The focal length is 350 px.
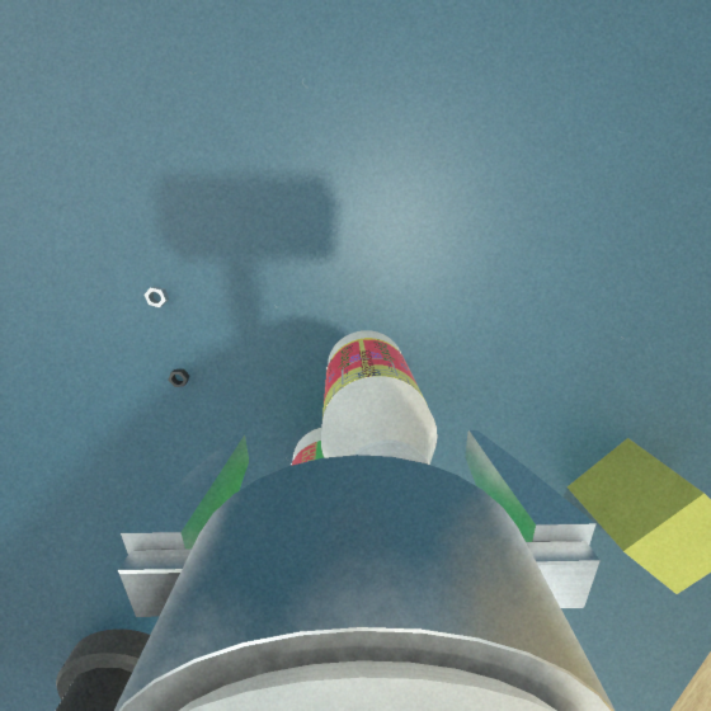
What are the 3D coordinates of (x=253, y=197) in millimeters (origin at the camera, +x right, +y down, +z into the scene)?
(-53, -81, 179)

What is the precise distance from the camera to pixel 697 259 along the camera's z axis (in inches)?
7.88

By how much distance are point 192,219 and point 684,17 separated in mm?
253

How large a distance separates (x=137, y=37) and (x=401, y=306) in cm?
17.4

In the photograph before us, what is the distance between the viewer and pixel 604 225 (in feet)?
0.628

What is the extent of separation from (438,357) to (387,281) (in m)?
0.057

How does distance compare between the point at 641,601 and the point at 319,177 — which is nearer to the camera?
the point at 319,177

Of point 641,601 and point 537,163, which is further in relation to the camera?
point 641,601

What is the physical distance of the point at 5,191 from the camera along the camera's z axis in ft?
0.569

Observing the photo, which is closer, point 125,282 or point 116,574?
point 125,282

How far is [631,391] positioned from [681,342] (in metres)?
0.041

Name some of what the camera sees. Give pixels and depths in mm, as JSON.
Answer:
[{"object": "bottle", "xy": [375, 403], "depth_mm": 127}, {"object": "block", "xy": [650, 513], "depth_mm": 203}, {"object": "nut", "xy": [175, 381], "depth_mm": 209}]

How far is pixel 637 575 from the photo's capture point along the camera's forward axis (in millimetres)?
288

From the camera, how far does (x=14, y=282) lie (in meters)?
0.188

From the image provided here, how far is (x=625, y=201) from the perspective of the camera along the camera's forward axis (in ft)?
0.615

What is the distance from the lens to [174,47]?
0.515ft

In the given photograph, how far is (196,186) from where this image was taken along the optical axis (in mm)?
176

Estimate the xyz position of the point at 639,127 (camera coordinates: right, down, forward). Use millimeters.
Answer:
(143, -115, 176)
